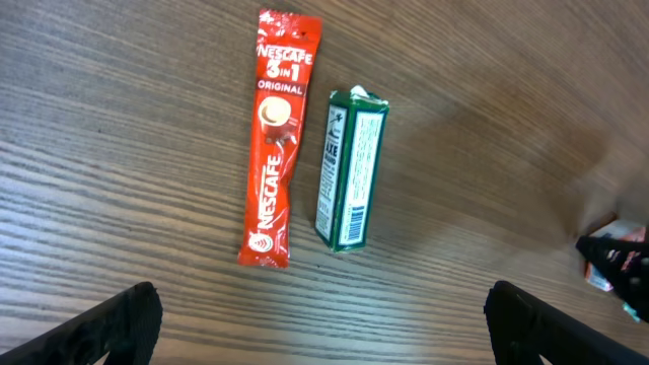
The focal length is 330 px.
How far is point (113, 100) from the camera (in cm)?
16.9
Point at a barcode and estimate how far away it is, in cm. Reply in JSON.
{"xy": [359, 209], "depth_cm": 20.5}
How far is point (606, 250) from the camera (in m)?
0.333
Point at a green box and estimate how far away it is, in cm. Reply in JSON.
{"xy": [359, 110], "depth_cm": 18.2}
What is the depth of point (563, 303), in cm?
40.7
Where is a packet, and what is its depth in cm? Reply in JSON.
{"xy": [289, 31], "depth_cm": 18.1}
